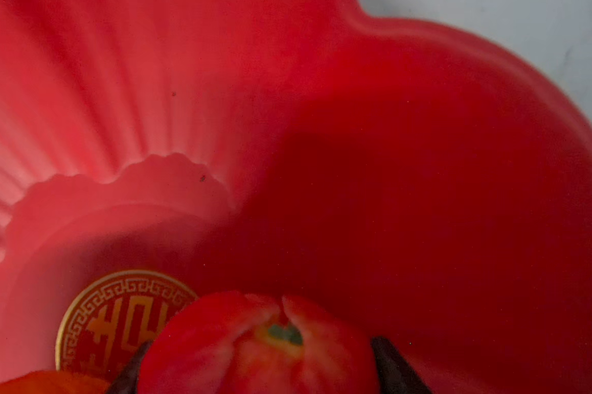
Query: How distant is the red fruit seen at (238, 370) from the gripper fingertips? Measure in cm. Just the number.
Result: 3.1
